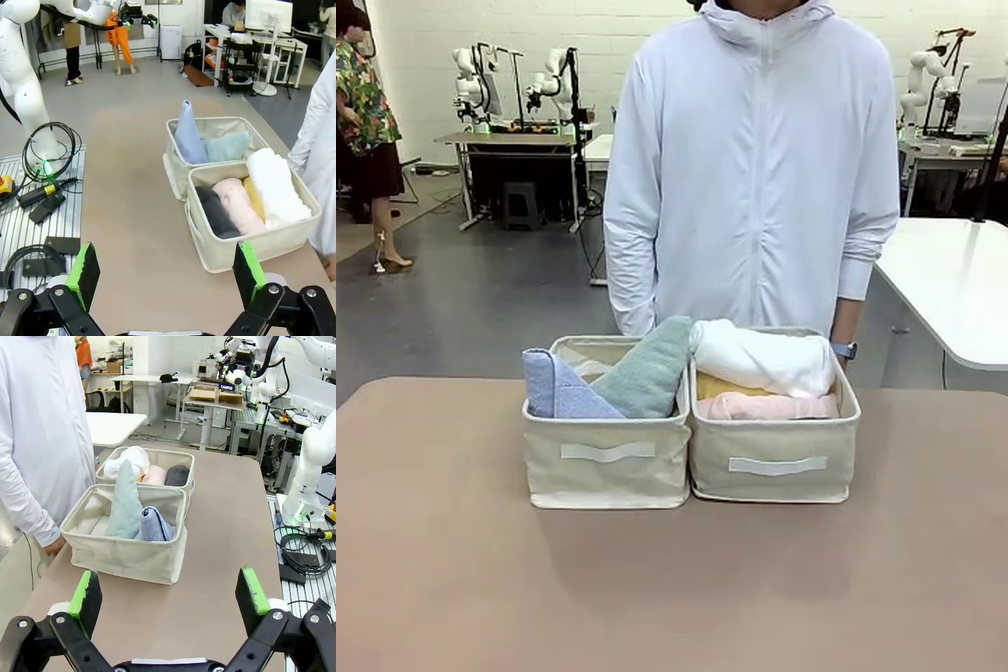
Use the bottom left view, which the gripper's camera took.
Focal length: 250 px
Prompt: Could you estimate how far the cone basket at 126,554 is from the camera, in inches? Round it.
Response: 21

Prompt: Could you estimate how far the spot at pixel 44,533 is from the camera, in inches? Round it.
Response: 28

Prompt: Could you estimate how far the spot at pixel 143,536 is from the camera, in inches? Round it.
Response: 21

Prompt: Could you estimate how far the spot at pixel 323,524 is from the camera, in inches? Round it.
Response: 39

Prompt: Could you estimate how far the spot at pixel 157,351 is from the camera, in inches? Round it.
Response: 140

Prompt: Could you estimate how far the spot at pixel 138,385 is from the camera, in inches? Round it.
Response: 149

